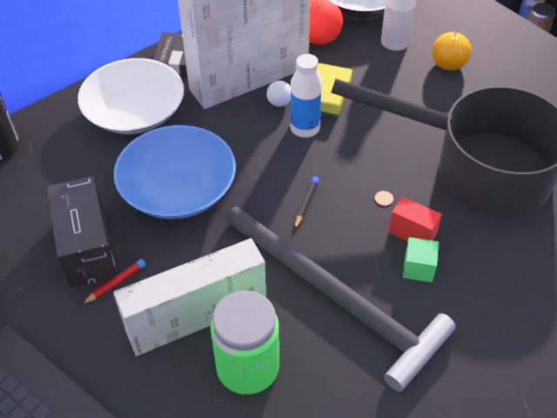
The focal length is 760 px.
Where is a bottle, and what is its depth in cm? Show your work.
Position in the image: (305, 97)
Endpoints: (291, 95), (320, 95)
Apparent size = 320 - 291 = 29 px
Real size ≈ 4.3 cm
Depth = focal length * real size / apparent size = 760 * 4.3 / 29 = 112.7 cm
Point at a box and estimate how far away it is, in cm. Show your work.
Position in the image: (187, 295)
Endpoints: (124, 324), (264, 268)
Apparent size = sqrt((264 - 124)^2 + (324 - 268)^2) = 151 px
Real size ≈ 17.7 cm
Depth = focal length * real size / apparent size = 760 * 17.7 / 151 = 89.1 cm
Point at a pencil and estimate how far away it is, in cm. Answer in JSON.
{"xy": [306, 200], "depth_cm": 106.8}
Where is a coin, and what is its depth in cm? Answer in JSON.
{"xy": [384, 198], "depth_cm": 107.9}
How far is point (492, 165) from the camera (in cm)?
111.6
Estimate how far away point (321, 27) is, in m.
1.247
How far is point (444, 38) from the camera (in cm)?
122.1
